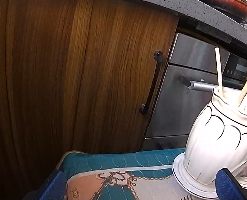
[request] what is distance of the point at (92, 102) to the camera
[reply] Roughly 390 mm.
[request] Estimate the camera's range to the holder seen at (220, 140).
[reply] Roughly 187 mm.
[request] I'd like to know which is nearer the camera: the point at (127, 23) or the point at (213, 131).
[reply] The point at (213, 131).
[request] How far back from the lens is the point at (189, 124)?
[reply] Roughly 538 mm.
[request] Between the point at (167, 174) and the point at (92, 102), how far is it?
[reply] Roughly 212 mm.
[request] How far away from the viewer does the point at (167, 174) sit?
[reply] Roughly 271 mm.
[request] How much distance separates the camera from the point at (10, 123)?
[reply] Roughly 339 mm.
[request] Give an estimate of the distance between the point at (112, 136) and the holder seen at (220, 140).
[reply] Roughly 301 mm.
